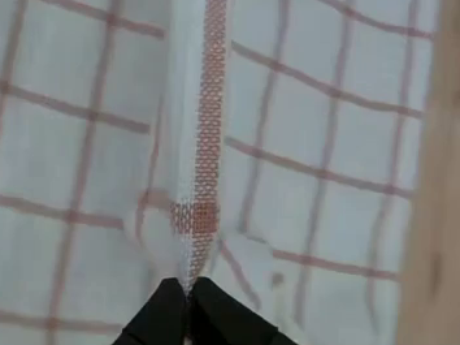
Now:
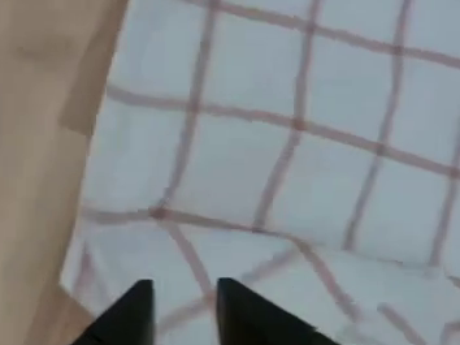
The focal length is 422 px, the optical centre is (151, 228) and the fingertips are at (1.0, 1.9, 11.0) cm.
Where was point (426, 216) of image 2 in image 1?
[232, 194]
